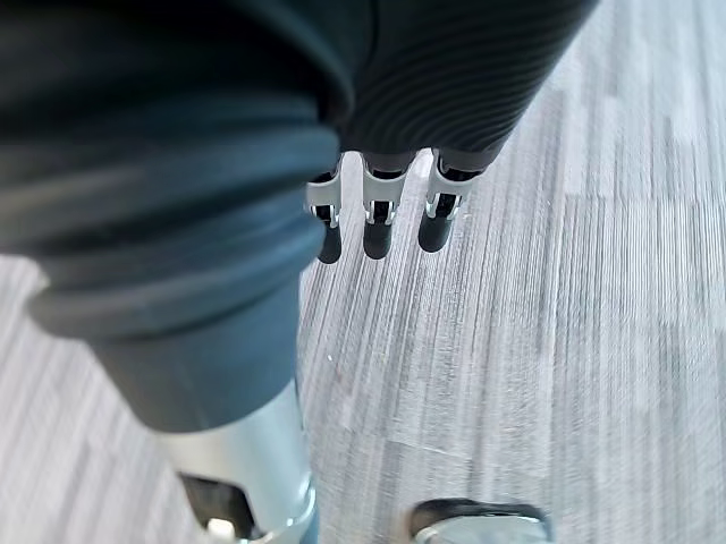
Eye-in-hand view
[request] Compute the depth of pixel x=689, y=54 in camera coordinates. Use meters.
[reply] Around 0.567 meters
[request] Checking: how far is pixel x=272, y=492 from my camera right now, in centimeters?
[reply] Around 7.1 centimeters
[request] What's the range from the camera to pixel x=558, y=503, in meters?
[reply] Around 0.454 meters
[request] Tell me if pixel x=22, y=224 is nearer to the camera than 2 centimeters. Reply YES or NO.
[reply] NO
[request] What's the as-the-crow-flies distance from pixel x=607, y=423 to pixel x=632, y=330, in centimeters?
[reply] Around 13.7 centimeters
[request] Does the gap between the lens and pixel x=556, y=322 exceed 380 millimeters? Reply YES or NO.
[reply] YES
